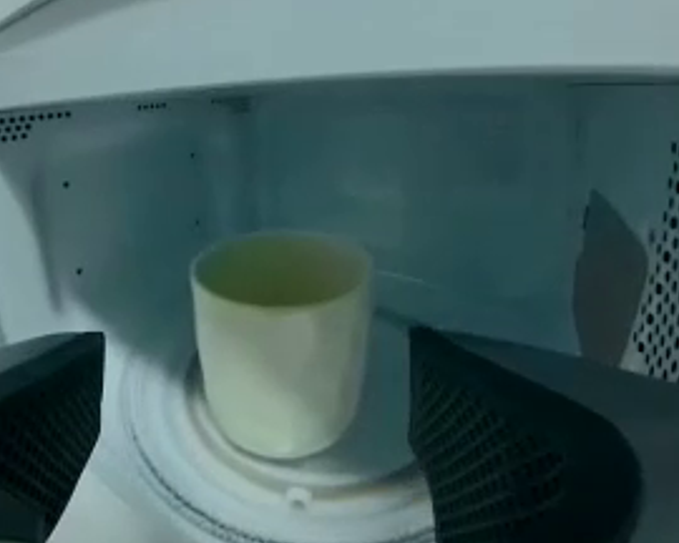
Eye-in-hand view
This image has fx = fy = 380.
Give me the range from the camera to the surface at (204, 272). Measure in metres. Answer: Approximately 0.191 m
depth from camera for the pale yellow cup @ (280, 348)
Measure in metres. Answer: Approximately 0.169 m
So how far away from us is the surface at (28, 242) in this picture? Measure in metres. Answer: Approximately 0.192 m
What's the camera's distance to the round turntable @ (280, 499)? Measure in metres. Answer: Approximately 0.193 m
